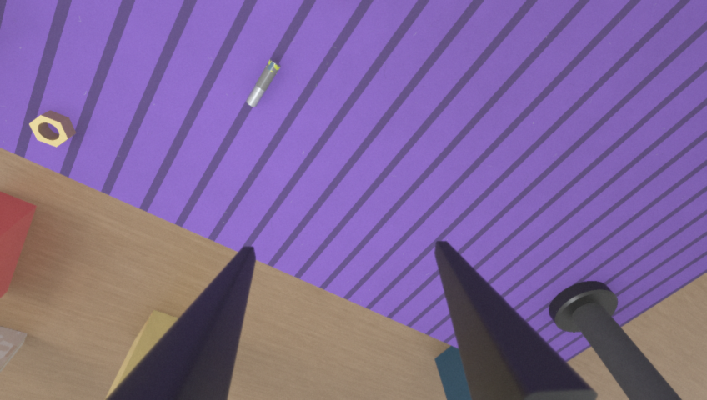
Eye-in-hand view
1. The nut @ (47,133) — depth? Tell me briefly.
From the viewpoint of this photo, the nut @ (47,133) is 31.9 cm away.
2. In the actual world, the battery @ (263,82) is how far from pixel (423,107)? Tell me briefly.
Measured in 3D, the distance from the battery @ (263,82) to pixel (423,107) is 15.1 cm.
3. Do you think the battery @ (263,82) or pixel (24,301) is closer to the camera? Tell me briefly.
Between the battery @ (263,82) and pixel (24,301), the one more in the foreground is the battery @ (263,82).
4. Which sits closer to the camera, pixel (424,277) or pixel (383,387), in this frame? Tell me briefly.
In the comparison between pixel (424,277) and pixel (383,387), the closer to the camera is pixel (424,277).
5. At what distance from the camera does pixel (32,107) appear? Tell me briefly.
Pixel (32,107) appears at a camera distance of 31.2 cm.
6. What's the distance to pixel (626,13) from the camera position? Tell me briefly.
In this image, the depth of pixel (626,13) is roughly 31.3 cm.
